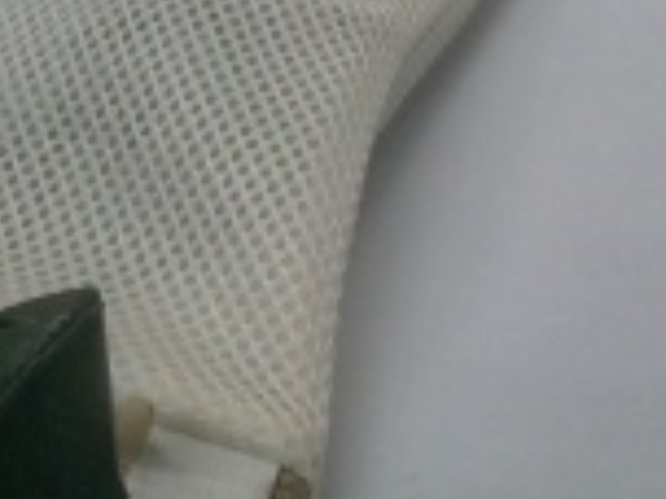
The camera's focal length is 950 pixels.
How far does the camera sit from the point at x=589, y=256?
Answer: 19.9 centimeters
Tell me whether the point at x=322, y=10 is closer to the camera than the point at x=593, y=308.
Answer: no
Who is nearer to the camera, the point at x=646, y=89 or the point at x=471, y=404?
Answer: the point at x=471, y=404
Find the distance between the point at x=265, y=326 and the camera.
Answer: 17.7 centimeters
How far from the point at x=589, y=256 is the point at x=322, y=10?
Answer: 8.4 centimeters
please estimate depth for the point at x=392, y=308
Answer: 20.8 centimeters
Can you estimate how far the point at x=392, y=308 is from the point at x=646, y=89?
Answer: 9.1 centimeters
